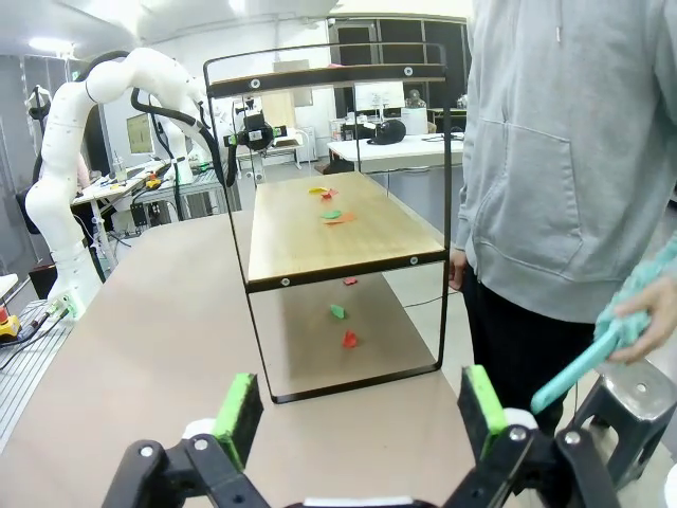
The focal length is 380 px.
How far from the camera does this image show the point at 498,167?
54.8cm

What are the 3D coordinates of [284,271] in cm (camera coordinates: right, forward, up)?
(-5.1, 36.7, -0.9)

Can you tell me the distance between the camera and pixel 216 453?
3.59 inches

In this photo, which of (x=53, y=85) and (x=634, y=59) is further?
(x=53, y=85)

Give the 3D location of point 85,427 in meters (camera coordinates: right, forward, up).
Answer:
(-0.324, 0.383, -0.211)

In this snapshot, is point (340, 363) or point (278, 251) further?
point (340, 363)

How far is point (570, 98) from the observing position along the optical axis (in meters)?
0.39

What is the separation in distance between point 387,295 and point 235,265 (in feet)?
1.12

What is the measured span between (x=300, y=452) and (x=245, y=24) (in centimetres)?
524.5

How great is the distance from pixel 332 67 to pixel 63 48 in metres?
5.18

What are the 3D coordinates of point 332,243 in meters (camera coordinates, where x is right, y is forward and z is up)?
(-0.005, 0.419, 0.020)

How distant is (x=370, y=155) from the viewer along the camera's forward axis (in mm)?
1809

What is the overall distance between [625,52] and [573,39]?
0.07 metres

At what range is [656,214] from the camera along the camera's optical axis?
1.230ft

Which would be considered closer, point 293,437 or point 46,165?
point 293,437

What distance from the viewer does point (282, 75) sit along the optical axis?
0.28 metres

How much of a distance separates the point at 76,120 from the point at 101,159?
512.1 cm

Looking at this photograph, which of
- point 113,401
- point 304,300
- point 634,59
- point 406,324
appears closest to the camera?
point 634,59

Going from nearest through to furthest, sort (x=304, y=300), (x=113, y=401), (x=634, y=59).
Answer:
1. (x=634, y=59)
2. (x=113, y=401)
3. (x=304, y=300)

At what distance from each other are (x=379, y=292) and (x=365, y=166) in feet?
4.12

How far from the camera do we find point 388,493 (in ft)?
0.99

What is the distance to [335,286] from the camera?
664mm

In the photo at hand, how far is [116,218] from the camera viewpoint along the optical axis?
2388 mm
